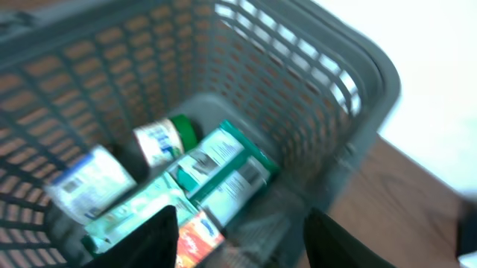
Taking the pale green packet at (108, 229) as reference, the red packet at (201, 237) appears on the right side in the photo.
Looking at the gripper, you'd find the barcode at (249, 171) off to the right in this shot.
In image terms, the vertical direction the barcode must move to reach the pale green packet at (108, 229) is down.
The vertical direction in the picture that takes the barcode to the red packet at (201, 237) is down.
